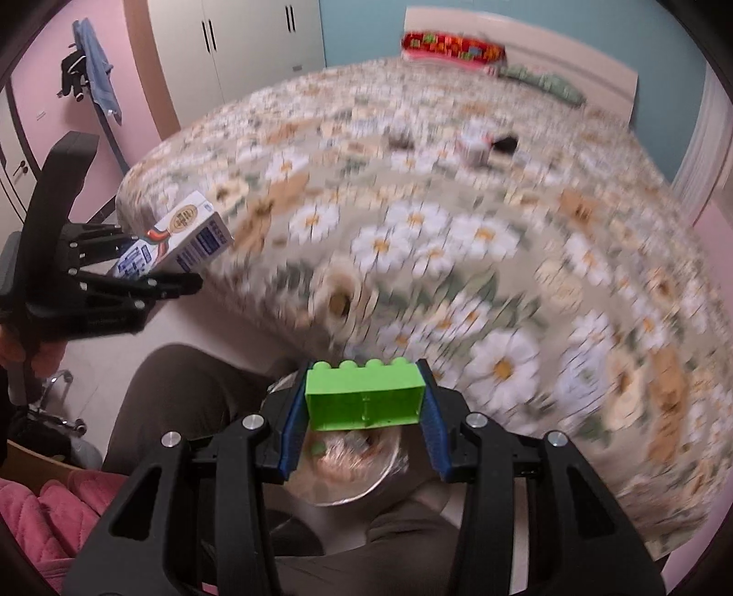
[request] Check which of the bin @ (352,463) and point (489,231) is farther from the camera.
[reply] The bin @ (352,463).
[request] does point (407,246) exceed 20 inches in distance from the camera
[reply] No.
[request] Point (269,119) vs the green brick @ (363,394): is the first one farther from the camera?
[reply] Yes.
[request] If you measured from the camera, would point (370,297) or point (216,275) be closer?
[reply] Point (370,297).
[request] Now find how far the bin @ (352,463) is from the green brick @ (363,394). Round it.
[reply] 26 inches.
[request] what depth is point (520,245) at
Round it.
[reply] 11 inches.
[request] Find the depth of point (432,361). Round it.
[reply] 10 inches.
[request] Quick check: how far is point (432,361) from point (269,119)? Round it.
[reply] 30 inches.
